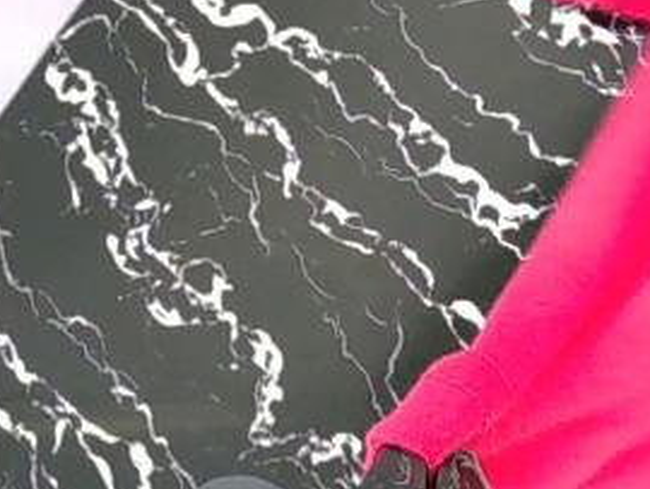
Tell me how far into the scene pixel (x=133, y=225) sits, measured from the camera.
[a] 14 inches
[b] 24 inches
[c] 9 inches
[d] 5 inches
b
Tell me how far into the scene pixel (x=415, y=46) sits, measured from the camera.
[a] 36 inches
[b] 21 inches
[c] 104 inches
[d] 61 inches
b
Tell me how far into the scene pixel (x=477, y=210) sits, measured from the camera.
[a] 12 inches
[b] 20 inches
b
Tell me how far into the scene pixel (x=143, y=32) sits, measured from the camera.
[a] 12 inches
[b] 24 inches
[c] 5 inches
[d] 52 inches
b
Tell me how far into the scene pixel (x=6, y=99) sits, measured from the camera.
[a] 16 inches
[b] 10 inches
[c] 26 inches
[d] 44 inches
c
